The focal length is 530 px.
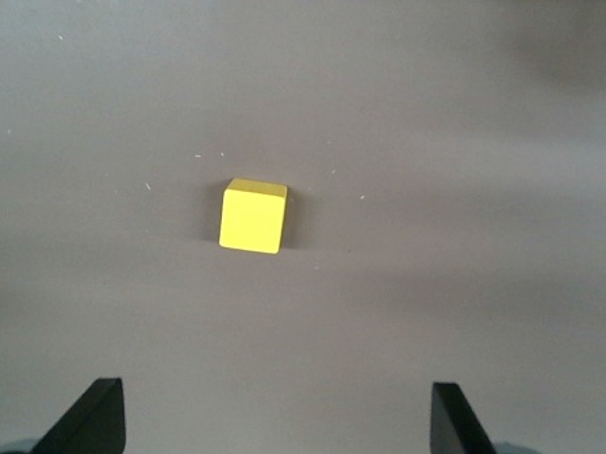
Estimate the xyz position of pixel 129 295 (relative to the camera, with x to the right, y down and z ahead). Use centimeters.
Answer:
(-16.5, 6.5, 50.4)

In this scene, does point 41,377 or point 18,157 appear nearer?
point 18,157

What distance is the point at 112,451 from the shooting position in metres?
0.145

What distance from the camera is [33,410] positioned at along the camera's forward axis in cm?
54.5

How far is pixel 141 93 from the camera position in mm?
448

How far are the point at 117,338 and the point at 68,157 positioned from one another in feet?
0.592

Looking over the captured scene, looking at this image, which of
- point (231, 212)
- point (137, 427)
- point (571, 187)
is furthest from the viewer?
point (137, 427)

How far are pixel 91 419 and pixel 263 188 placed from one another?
325 millimetres

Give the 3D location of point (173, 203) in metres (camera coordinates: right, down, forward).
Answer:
(-0.117, -0.022, 0.476)

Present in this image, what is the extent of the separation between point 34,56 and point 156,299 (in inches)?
9.44

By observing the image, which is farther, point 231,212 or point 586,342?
point 586,342

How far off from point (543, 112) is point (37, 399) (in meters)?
0.559

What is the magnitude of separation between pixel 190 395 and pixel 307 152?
0.274 meters

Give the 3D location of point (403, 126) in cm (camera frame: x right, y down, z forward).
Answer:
(8.8, -8.8, 45.1)

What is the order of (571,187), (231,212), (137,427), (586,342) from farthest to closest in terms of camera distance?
(137,427)
(586,342)
(571,187)
(231,212)

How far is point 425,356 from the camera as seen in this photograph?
1.695 feet

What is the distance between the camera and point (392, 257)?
487 mm

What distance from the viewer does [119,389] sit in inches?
6.14

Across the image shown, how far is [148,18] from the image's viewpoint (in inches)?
16.89

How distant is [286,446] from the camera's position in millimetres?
552

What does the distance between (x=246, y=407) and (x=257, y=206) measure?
0.230 meters

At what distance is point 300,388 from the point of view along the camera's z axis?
53.1 cm

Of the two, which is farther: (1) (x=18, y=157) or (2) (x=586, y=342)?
(2) (x=586, y=342)
